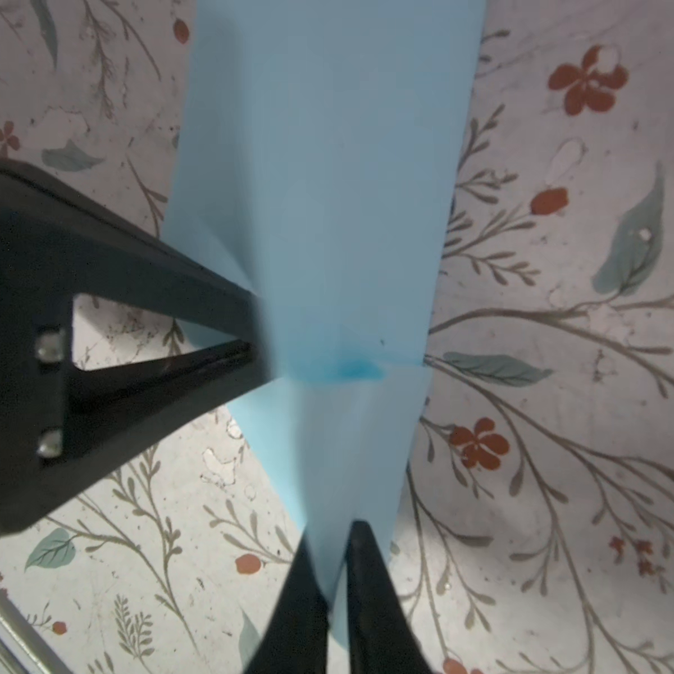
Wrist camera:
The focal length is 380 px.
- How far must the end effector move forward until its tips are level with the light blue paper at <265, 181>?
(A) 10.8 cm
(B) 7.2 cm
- (B) 7.2 cm
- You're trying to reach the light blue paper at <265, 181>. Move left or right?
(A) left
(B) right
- (A) left
